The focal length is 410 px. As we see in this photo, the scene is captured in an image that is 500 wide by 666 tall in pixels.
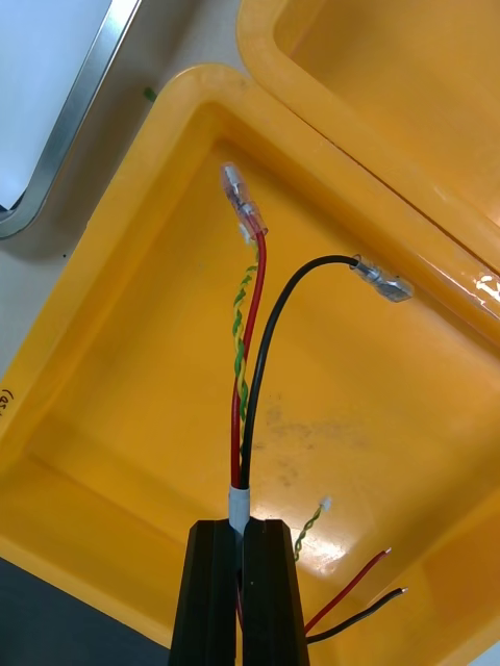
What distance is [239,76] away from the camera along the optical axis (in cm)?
17.0

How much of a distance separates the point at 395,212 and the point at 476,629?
0.270 m

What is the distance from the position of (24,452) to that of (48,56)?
26.1 cm

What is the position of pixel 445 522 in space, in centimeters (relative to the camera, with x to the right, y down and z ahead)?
(15.5, 14.4, 30.9)

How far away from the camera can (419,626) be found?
0.292m

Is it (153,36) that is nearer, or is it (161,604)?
(153,36)

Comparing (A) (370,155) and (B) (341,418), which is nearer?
(A) (370,155)

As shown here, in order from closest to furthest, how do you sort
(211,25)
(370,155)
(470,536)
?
(370,155)
(211,25)
(470,536)

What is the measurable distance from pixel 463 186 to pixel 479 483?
0.209m

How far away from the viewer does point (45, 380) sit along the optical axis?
0.779 feet

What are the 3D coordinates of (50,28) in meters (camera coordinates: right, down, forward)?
(-0.105, -0.168, 0.224)

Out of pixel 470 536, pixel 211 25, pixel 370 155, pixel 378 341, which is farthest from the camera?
pixel 470 536

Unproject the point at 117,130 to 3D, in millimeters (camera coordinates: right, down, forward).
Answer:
(-73, -119, 240)

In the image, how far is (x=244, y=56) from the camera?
6.61 inches

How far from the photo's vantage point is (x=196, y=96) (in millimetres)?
173

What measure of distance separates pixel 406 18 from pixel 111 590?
0.382m

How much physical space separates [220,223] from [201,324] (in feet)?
0.216

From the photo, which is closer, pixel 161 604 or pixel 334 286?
pixel 334 286

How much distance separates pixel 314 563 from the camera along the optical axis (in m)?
0.326

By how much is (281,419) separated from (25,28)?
0.280 meters

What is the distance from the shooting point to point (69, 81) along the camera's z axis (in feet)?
0.756

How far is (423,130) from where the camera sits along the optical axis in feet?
0.758

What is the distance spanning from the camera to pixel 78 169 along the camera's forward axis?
247mm
